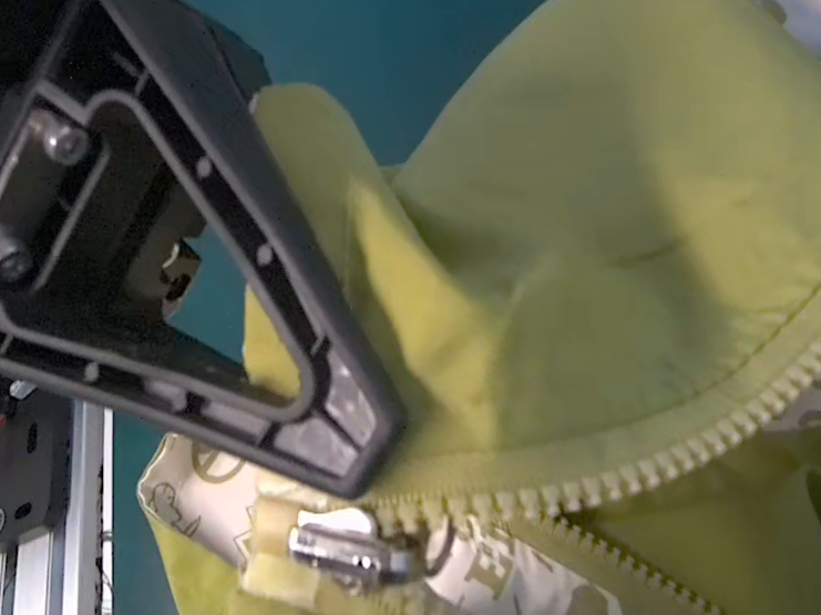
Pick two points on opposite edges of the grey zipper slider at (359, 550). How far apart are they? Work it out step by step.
Physical size ≈ 2.0 cm
Edge pixels: (297, 520), (419, 580)
Apparent size = √((419 − 297)² + (580 − 520)²) = 136 px
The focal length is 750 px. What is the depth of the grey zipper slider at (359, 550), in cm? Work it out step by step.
Distance = focal length × physical size ÷ apparent size = 750 × 2.0 ÷ 136 = 11.0 cm
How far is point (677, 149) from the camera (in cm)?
16.4
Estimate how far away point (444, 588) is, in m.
0.114
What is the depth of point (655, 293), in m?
0.138
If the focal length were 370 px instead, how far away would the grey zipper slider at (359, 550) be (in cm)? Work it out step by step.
Distance = focal length × physical size ÷ apparent size = 370 × 2.0 ÷ 136 = 5.4 cm
